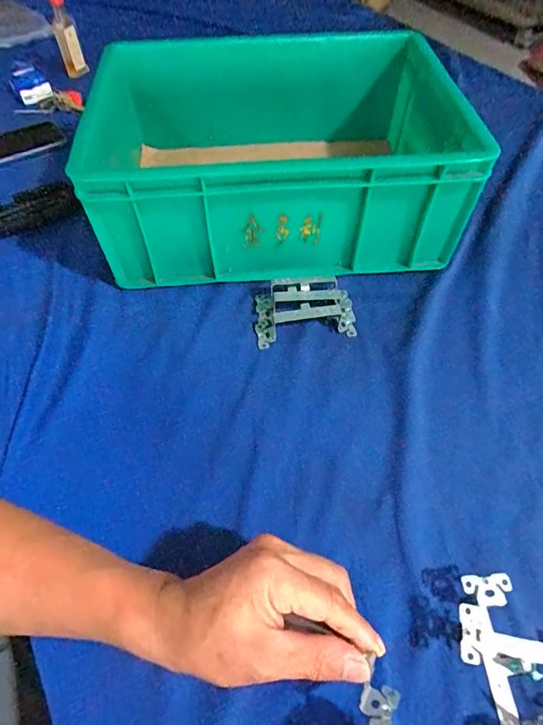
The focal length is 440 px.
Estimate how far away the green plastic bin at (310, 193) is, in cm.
53.6
